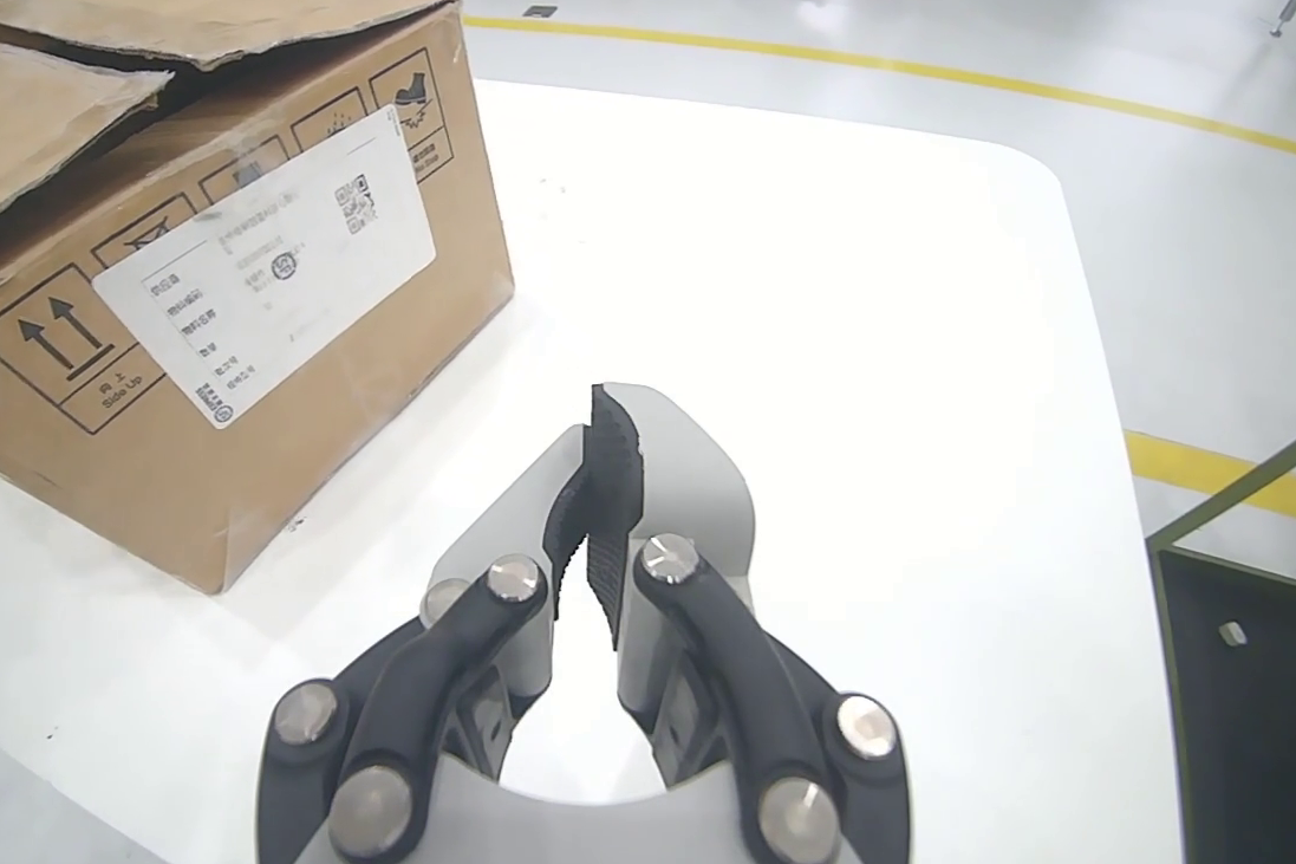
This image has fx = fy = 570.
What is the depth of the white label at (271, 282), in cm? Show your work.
True span ≈ 12.7 cm
Endpoints: (153, 356), (418, 192)
Span in pixels = √((418 − 153)² + (356 − 192)²) = 312 px
Distance from the camera = focal length × true span / span in pixels = 570 × 12.7 / 312 = 23.2 cm
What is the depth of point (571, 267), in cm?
37.8
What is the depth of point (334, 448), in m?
0.288
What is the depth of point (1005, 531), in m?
0.262
